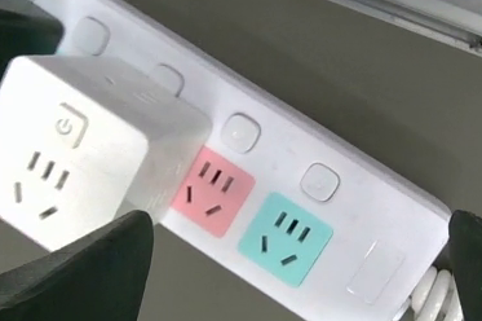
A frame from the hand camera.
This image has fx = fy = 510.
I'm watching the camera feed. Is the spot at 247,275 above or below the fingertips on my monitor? below
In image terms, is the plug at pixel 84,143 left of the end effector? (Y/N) Y
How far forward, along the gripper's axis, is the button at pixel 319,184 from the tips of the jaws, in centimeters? 5.2
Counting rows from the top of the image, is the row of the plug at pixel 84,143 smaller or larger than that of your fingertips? smaller
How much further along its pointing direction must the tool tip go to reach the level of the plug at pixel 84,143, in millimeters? 34
